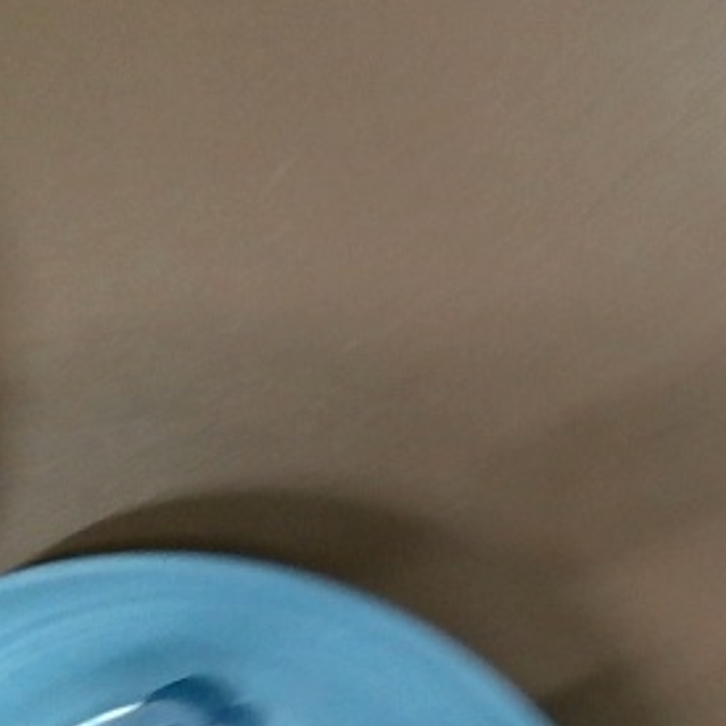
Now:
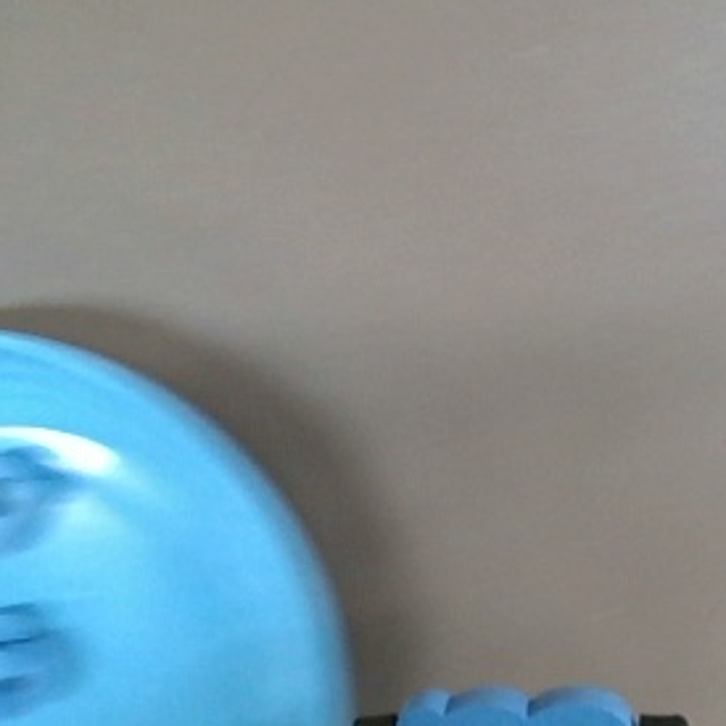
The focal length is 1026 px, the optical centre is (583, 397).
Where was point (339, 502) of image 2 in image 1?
[599, 692]
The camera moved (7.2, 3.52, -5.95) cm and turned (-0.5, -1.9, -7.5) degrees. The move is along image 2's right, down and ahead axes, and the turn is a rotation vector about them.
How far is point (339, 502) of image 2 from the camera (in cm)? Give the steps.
Same point in image 1: (599, 692)
Lens distortion: small
Without the rotation = (599, 692) rotated by (0.5, 1.9, 7.5) degrees = (595, 684)
Shift in x = 595 - 339 = 256 px
Pixels from centre = 595 - 583 = 12 px
Depth = (focal length * move right - pixels from centre * move ahead) / shift = (1026 * 7.2 - 12 * (-5.95)) / 256 = (7387.2 - (-71.4)) / 256 = 7458.6 / 256 = 29.1 cm
